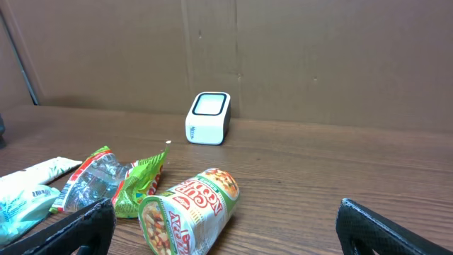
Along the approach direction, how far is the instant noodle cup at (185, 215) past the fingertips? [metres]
~0.10 metres

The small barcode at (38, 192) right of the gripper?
no

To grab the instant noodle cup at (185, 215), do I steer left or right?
left

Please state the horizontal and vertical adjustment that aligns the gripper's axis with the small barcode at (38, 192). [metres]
left by 0.28 metres, then down by 0.16 metres

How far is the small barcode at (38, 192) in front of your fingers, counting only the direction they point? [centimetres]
~20 centimetres

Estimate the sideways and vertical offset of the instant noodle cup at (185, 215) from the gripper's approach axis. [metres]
left by 0.04 metres, then down by 0.11 metres

